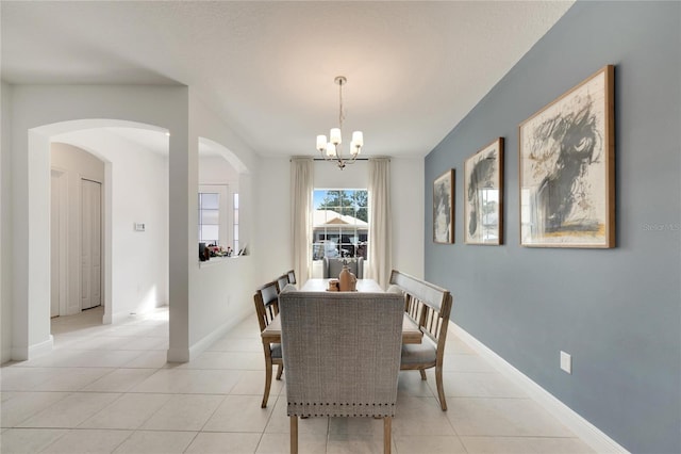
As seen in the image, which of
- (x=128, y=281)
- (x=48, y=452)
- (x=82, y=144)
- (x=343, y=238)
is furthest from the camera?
(x=343, y=238)

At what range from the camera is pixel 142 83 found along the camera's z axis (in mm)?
2979

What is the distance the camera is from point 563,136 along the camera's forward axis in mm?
1958

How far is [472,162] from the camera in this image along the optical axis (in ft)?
11.2

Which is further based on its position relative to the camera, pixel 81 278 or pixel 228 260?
pixel 81 278

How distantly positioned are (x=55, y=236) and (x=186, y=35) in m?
4.26

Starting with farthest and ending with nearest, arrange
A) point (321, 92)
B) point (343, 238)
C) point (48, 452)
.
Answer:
point (343, 238) > point (321, 92) > point (48, 452)

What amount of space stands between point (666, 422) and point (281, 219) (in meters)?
4.95

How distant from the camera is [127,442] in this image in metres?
1.81

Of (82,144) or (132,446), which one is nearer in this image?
(132,446)

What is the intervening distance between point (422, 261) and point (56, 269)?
579 cm

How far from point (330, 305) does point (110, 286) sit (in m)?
4.27

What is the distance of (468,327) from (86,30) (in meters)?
4.36

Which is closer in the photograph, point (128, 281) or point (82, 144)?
point (82, 144)

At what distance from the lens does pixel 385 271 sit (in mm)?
5371

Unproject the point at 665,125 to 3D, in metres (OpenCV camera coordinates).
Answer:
(1.45, -0.45, 1.38)

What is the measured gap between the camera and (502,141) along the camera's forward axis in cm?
276

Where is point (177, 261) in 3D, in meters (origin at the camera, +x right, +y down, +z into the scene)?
(-1.58, 0.33, 2.99)

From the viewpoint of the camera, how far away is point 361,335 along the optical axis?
5.03 ft

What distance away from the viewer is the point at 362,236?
5785 mm

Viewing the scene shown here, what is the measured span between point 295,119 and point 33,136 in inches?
104

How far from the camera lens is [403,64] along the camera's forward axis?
100 inches

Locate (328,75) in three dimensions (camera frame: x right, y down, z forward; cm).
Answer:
(-11, -133, 271)
